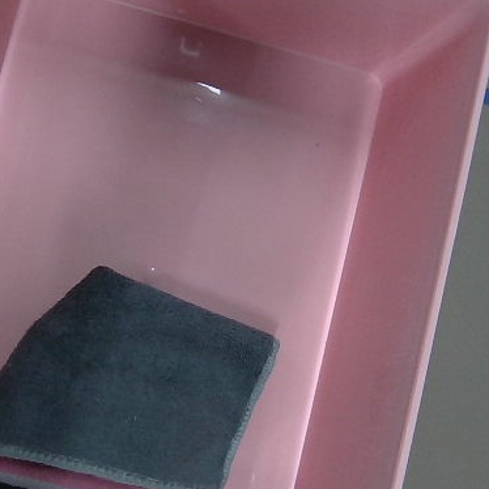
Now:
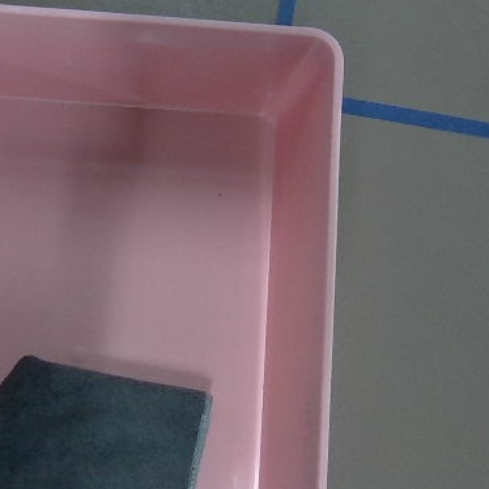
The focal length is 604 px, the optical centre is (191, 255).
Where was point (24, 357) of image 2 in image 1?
[98, 267]
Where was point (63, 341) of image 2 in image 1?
[138, 260]
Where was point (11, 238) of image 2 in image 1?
[104, 146]
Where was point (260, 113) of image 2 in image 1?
[371, 71]
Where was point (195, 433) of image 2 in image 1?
[256, 374]
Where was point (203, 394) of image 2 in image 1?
[270, 336]
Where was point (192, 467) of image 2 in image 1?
[248, 407]
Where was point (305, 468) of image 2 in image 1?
[387, 413]
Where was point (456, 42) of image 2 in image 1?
out of view
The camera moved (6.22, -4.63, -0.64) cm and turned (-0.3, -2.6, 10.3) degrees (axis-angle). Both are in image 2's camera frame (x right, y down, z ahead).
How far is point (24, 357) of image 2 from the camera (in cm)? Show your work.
In image 1: (98, 267)
Lens distortion: small
Without the rotation = (98, 267) rotated by (0.3, 2.6, -10.3) degrees = (129, 278)
Shift in x = 129 - 24 = 105 px
Pixels from centre = 129 - 191 = -62 px
Depth = (focal length * move right - pixels from centre * move ahead) / shift = (604 * 6.22 - (-62) * (-0.64)) / 105 = (3756.88 - 39.68) / 105 = 3717.2 / 105 = 35.4 cm
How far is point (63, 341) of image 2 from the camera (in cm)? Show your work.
In image 1: (138, 260)
Lens distortion: small
Without the rotation = (138, 260) rotated by (0.3, 2.6, -10.3) degrees = (167, 264)
Shift in x = 167 - 63 = 104 px
Pixels from centre = 167 - 191 = -24 px
Depth = (focal length * move right - pixels from centre * move ahead) / shift = (604 * 6.22 - (-24) * (-0.64)) / 104 = (3756.88 - 15.36) / 104 = 3741.52 / 104 = 36.0 cm
